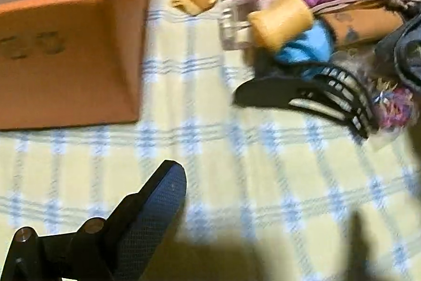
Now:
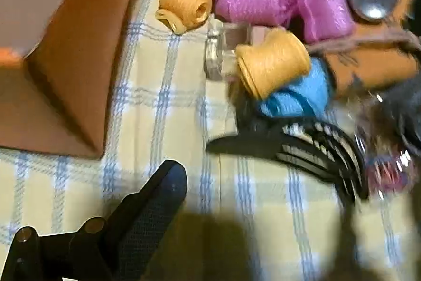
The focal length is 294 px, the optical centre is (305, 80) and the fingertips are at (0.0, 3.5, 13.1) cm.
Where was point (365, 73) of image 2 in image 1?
[359, 26]
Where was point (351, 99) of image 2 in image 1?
[350, 51]
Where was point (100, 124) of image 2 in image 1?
[135, 91]
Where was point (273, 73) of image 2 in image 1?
[285, 26]
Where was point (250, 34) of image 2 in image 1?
[257, 5]
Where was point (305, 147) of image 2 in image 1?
[318, 90]
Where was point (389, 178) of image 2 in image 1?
[394, 113]
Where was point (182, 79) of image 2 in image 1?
[203, 49]
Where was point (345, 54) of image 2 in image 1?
[340, 13]
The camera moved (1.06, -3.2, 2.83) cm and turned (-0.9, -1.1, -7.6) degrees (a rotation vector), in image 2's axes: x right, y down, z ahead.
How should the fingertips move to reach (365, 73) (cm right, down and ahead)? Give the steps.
Match in image 1: (359, 26)
Lens distortion: small
With the camera's turn undone = (359, 26) rotated by (0.9, 1.1, 7.6) degrees = (372, 29)
Shift in y = 29 - 73 = -44 px
Pixels from centre = 29 - 80 = -51 px
Depth = (focal length * move down - pixels from centre * move ahead) / shift = (294 * (-3.2) - (-51) * 2.83) / (-44) = (-940.8 - (-144.33)) / (-44) = -796.47 / (-44) = 18.1 cm
Right of the camera = (x - centre x) * depth / focal length = (365 - 305) * 18.1 / 294 = 3.7 cm
Down from the camera = (y - centre y) * depth / focal length = (73 - 80) * 18.1 / 294 = -0.4 cm
From the fingertips = (right, down, depth) - fingertips = (3.7, -0.4, 18.1) - (0.0, 3.5, 13.1) = (3.7, -3.9, 5.0) cm
Is that point where the fingertips would close? no
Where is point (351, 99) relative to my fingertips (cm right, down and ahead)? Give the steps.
Match in image 1: (350, 51)
Lens distortion: small
With the camera's turn undone = (350, 51) rotated by (0.9, 1.1, 7.6) degrees = (360, 53)
Shift in y = 53 - 99 = -46 px
Pixels from centre = 53 - 80 = -27 px
Depth = (focal length * move down - pixels from centre * move ahead) / shift = (294 * (-3.2) - (-27) * 2.83) / (-46) = (-940.8 - (-76.41)) / (-46) = -864.39 / (-46) = 18.8 cm
Right of the camera = (x - centre x) * depth / focal length = (351 - 305) * 18.8 / 294 = 2.9 cm
Down from the camera = (y - centre y) * depth / focal length = (99 - 80) * 18.8 / 294 = 1.2 cm
From the fingertips = (right, down, depth) - fingertips = (2.9, 1.2, 18.8) - (0.0, 3.5, 13.1) = (2.9, -2.3, 5.7) cm
Is that point where the fingertips would close? no
